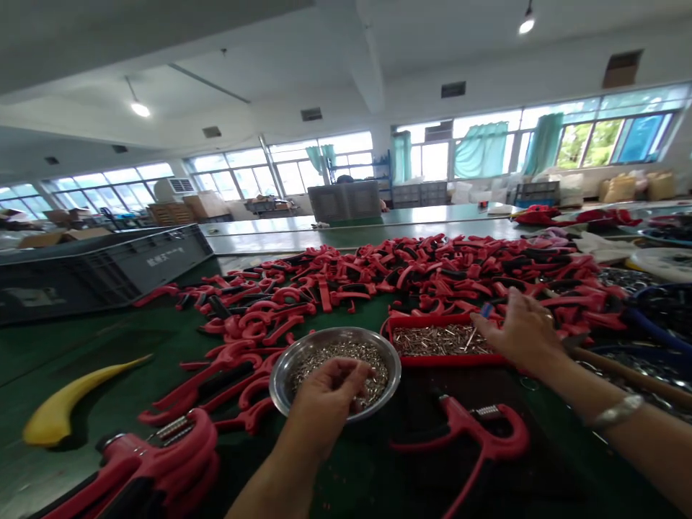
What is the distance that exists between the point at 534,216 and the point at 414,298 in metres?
1.118

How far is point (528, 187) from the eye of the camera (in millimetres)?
4718

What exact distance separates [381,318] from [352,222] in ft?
5.046

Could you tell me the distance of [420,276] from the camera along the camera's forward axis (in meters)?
0.591

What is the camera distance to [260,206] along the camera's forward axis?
703.2 cm

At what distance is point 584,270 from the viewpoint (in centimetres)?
49.0

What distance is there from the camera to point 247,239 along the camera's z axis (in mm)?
7714

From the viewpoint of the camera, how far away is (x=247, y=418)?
296 millimetres

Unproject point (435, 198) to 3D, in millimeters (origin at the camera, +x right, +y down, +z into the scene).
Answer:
(1985, -1777, 4826)

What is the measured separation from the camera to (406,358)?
352 mm

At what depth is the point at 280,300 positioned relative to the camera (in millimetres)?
587

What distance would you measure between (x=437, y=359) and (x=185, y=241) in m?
1.166

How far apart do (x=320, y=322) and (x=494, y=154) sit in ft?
21.561

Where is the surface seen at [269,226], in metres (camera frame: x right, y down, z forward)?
(-2.280, -1.320, 6.955)

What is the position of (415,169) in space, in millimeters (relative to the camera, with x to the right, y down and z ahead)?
(1625, -2770, 5147)

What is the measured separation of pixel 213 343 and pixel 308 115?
6.483 metres

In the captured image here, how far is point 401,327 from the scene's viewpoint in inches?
17.23
